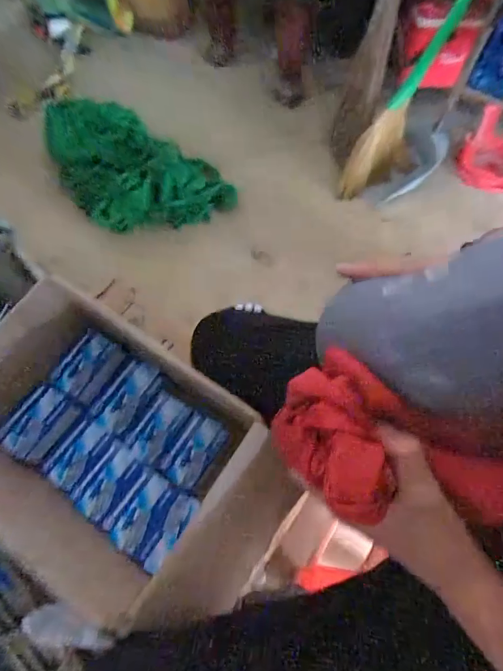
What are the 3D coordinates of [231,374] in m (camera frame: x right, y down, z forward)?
(-0.022, 0.043, 0.452)

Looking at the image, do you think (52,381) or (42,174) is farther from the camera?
(42,174)

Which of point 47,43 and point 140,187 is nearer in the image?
point 140,187

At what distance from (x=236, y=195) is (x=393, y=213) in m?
0.49

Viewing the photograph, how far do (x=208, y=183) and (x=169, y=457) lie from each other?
90.9 centimetres

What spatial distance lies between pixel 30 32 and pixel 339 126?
130.3 cm

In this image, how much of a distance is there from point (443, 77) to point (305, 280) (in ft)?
2.65

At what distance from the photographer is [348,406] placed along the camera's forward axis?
26.1cm

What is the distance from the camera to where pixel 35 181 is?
1.75 m

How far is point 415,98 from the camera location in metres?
1.25

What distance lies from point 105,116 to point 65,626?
109.0cm

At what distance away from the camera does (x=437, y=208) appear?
1281 millimetres

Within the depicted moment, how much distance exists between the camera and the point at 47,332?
588 millimetres

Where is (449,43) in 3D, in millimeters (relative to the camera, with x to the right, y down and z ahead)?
(579, -852, 1199)

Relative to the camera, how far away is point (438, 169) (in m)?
1.23

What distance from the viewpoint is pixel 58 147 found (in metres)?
1.06

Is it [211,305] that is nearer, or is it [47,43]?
[211,305]

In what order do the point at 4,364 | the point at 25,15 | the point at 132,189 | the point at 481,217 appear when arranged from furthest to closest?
1. the point at 25,15
2. the point at 481,217
3. the point at 132,189
4. the point at 4,364

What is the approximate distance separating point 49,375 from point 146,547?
287 mm

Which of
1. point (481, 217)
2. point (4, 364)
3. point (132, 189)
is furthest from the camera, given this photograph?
point (481, 217)

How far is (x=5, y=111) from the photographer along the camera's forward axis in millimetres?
1486

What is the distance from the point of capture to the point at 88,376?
62.6cm

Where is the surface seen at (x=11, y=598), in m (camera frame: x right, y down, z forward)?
(-0.358, 0.391, 0.611)
